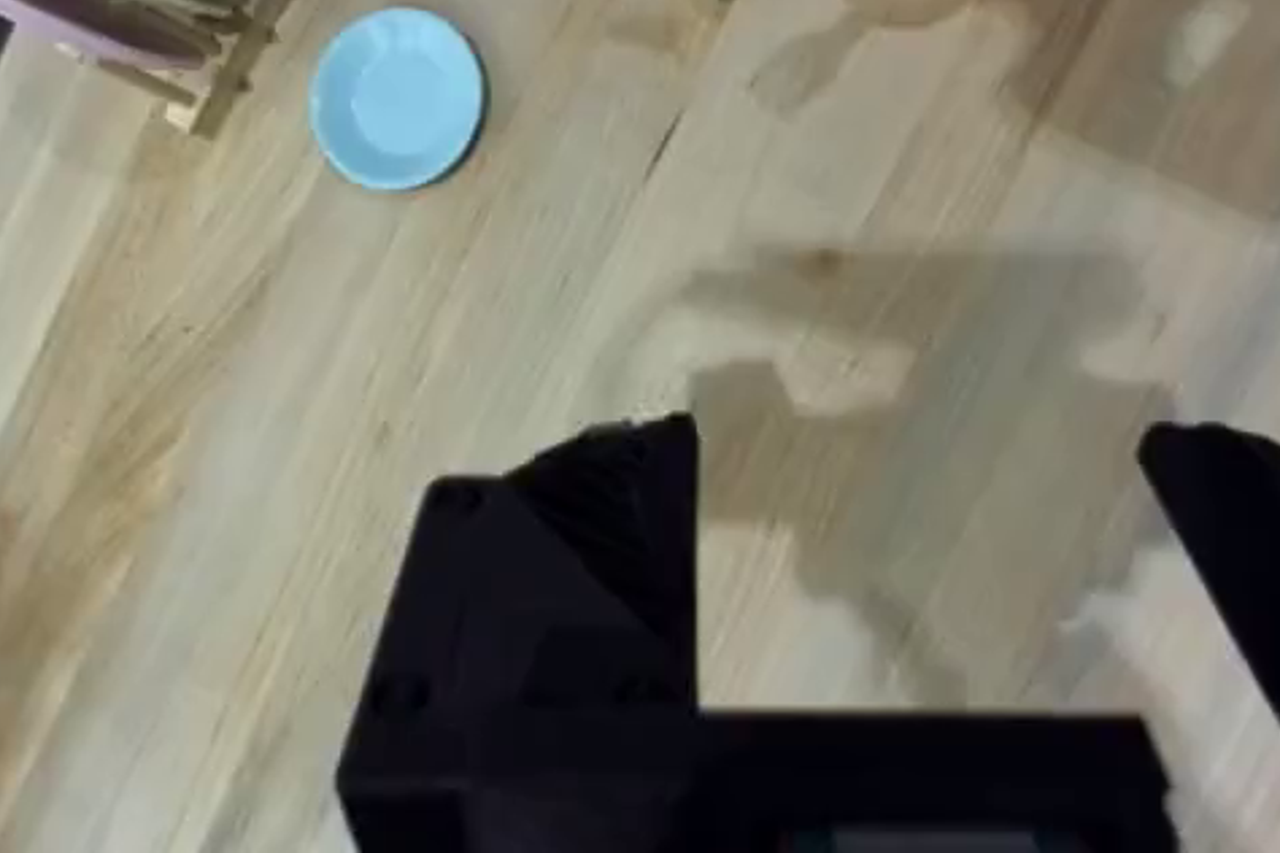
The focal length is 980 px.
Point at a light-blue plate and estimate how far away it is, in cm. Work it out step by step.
Pixel: (398, 85)
Endpoints: (333, 163), (461, 35)
Span in the image = √((461 − 333)² + (163 − 35)²) = 181 px
Actual span ≈ 7.9 cm
Distance from the camera = focal length × actual span ÷ span in the image = 980 × 7.9 ÷ 181 = 42.8 cm
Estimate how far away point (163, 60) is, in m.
0.39
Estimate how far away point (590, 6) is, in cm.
42.3
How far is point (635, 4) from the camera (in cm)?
41.9
